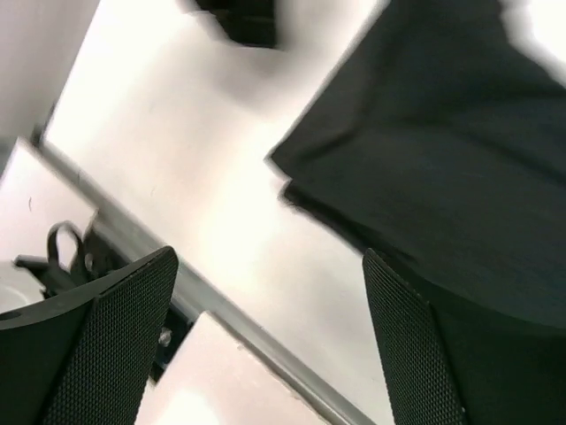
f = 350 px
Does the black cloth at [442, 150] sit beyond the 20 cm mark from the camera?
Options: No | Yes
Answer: Yes
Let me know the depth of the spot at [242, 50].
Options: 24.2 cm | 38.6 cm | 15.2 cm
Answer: 38.6 cm
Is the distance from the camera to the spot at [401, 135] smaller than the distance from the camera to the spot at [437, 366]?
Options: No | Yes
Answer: No
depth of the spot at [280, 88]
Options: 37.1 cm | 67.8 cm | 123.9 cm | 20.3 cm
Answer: 37.1 cm
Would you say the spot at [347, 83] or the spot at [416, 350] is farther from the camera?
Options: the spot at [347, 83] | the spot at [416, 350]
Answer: the spot at [347, 83]
